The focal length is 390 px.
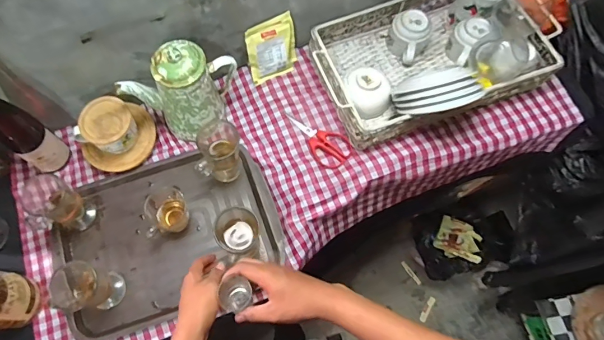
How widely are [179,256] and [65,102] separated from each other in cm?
38.0

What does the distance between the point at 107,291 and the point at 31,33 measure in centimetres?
43.5

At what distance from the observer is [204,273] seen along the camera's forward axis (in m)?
0.583

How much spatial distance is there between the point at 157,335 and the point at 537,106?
857 mm

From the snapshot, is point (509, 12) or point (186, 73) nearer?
point (186, 73)

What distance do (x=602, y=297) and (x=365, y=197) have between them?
27.93 inches

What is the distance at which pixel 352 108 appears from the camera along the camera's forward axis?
74.3 cm

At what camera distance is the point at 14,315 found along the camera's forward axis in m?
0.581

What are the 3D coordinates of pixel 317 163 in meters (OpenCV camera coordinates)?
(0.026, -0.012, 0.775)

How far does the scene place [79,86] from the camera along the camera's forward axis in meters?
0.692

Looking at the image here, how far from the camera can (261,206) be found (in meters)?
0.764

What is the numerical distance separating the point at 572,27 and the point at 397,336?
724 millimetres

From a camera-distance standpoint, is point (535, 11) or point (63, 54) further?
point (535, 11)

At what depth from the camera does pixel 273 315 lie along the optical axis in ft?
1.661

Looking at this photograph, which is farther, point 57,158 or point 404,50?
point 404,50

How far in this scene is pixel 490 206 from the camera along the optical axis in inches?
50.14

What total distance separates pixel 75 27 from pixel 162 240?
15.85 inches

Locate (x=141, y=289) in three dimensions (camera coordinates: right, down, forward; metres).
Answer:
(-0.303, 0.225, 0.696)

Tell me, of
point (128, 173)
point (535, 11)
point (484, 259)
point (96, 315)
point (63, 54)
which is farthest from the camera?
point (484, 259)

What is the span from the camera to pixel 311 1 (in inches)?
30.25

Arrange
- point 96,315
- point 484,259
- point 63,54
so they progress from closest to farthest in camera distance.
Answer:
point 63,54 < point 96,315 < point 484,259

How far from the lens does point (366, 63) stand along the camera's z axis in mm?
856

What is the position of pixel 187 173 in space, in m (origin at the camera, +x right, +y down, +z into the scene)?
(-0.236, 0.008, 0.772)
